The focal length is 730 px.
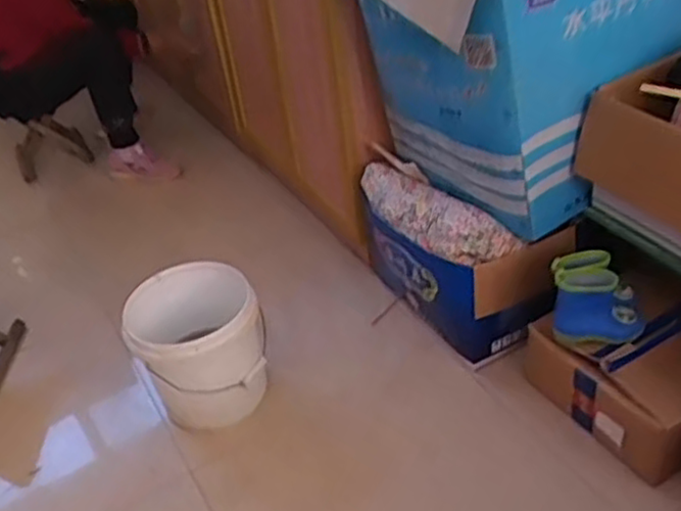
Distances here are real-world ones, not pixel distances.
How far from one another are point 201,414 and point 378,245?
0.514 metres

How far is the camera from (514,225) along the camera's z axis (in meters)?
1.322

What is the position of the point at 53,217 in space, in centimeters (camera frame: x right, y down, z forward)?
(-85.9, -11.5, 222.4)

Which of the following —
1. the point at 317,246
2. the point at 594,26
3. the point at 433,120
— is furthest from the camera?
the point at 317,246

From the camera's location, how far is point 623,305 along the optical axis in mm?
1301

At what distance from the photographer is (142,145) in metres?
2.147

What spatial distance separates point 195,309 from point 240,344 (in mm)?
176

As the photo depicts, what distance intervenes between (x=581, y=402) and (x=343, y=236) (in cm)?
72.4

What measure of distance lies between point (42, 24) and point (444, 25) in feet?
3.968

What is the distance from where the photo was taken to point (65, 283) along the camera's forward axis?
211.2 cm

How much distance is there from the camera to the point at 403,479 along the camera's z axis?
1303 millimetres

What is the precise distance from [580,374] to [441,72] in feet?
1.878

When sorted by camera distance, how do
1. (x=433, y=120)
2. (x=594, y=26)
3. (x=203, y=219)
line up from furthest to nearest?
1. (x=203, y=219)
2. (x=433, y=120)
3. (x=594, y=26)

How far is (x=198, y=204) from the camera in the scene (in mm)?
2159

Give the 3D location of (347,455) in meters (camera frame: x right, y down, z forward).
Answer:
(0.013, 0.367, 1.350)

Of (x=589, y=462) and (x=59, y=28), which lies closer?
(x=589, y=462)

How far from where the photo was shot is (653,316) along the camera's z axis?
131.0cm

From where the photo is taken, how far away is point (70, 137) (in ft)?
7.635

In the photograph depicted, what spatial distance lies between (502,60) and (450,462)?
0.710 meters

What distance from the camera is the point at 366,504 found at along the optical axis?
1.269 metres

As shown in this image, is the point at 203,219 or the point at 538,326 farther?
the point at 203,219

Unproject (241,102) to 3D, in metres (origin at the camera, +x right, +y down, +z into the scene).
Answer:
(-0.278, -0.429, 2.072)

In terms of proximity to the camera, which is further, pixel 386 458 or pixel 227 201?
pixel 227 201
